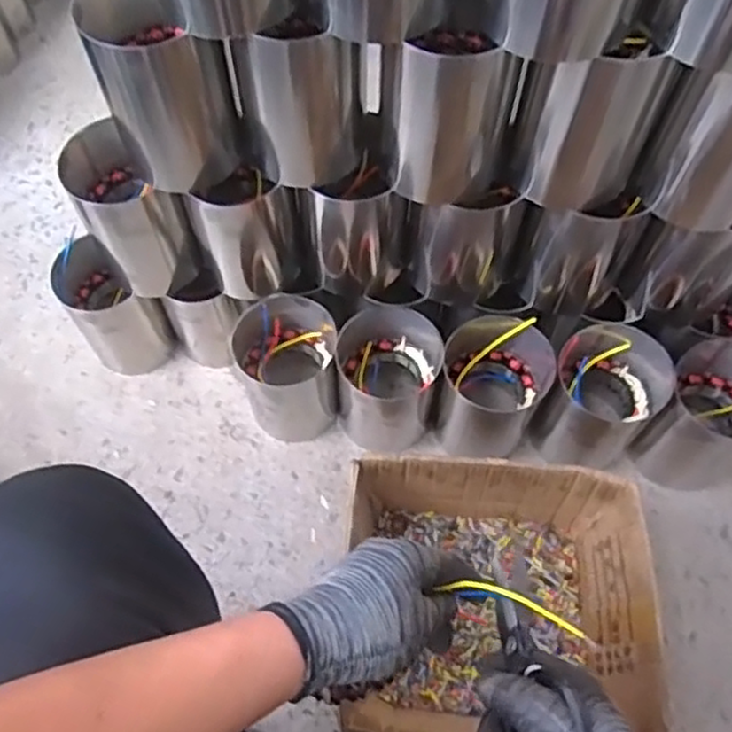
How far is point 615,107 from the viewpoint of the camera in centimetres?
63.0

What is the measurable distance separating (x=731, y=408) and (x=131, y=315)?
742mm

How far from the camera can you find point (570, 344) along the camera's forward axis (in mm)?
824

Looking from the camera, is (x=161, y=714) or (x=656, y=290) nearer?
(x=161, y=714)

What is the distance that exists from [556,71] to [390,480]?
1.404 feet

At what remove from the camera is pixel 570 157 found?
68.4cm

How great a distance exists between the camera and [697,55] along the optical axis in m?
0.579

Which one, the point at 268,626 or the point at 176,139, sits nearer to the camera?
the point at 268,626

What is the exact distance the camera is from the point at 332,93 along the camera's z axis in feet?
2.175

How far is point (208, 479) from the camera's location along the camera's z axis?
2.908ft

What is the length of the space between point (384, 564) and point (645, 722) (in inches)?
15.03

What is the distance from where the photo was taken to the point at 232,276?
33.09 inches

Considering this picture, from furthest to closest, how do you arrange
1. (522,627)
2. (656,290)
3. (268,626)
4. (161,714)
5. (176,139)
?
1. (656,290)
2. (176,139)
3. (522,627)
4. (268,626)
5. (161,714)

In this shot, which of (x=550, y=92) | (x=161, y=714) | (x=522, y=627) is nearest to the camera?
(x=161, y=714)

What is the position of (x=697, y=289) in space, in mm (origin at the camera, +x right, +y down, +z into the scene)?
(355, -79, 802)

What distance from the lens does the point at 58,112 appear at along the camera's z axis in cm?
120.2

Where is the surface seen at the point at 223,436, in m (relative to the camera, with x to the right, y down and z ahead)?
(-0.191, 0.096, 0.927)

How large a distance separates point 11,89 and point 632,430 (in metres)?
1.135

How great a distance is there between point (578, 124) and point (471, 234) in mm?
156

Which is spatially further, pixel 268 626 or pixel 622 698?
pixel 622 698

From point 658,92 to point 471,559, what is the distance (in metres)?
0.510

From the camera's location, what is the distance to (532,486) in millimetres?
781

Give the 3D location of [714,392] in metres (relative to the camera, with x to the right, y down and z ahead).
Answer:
(0.413, 0.035, 0.876)
